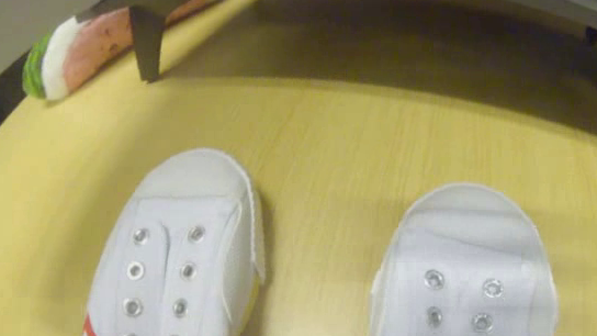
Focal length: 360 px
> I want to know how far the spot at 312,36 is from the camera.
It's about 0.329 m away.
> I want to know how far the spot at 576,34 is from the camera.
It's about 0.334 m away.
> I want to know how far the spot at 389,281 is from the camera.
It's about 0.127 m away.
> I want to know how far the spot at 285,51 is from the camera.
It's about 0.315 m away.
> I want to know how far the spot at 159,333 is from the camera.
It's about 0.123 m away.
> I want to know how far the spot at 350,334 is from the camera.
It's about 0.142 m away.
